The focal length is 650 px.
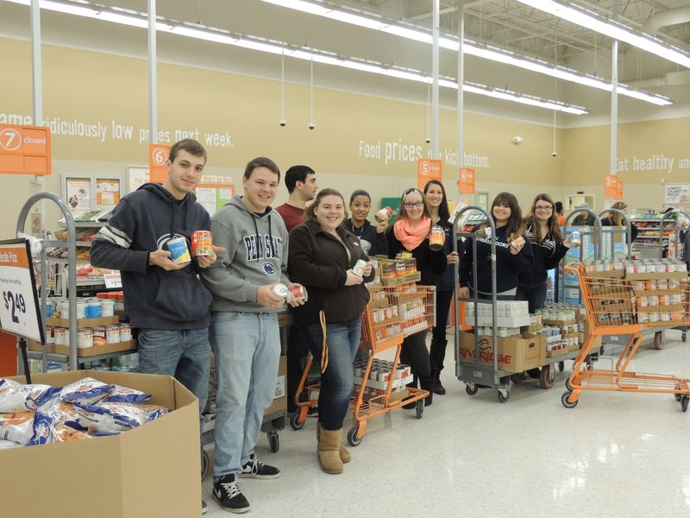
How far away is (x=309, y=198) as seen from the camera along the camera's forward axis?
450cm

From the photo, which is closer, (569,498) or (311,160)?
(569,498)

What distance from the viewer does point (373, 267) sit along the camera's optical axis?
393cm

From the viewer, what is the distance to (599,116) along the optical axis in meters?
19.1

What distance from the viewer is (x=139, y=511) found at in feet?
4.09

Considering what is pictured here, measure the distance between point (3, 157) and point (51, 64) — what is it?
18.0 feet

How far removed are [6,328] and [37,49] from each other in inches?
139

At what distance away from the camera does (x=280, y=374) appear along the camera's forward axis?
4074mm

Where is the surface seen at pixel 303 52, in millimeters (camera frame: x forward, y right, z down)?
(10469, -675, -3334)

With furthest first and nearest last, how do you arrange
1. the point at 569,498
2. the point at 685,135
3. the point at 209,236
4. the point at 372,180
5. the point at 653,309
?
the point at 685,135, the point at 372,180, the point at 653,309, the point at 569,498, the point at 209,236

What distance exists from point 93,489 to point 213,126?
10630 mm

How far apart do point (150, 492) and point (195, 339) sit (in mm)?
1828

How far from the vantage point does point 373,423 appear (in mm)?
4680

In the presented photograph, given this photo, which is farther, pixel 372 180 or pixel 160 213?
pixel 372 180

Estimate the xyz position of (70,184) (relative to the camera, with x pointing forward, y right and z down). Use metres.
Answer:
(9.53, -4.04, -1.10)

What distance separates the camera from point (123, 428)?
138cm

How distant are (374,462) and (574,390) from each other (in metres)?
1.96

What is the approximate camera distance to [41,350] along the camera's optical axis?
330cm

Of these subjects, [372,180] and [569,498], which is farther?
[372,180]

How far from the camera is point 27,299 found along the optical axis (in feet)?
7.25

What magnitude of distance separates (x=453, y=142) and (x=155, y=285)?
45.4 feet

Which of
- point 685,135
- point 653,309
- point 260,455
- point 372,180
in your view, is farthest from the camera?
point 685,135

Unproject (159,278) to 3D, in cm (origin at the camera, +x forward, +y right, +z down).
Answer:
(295, -84, 9)
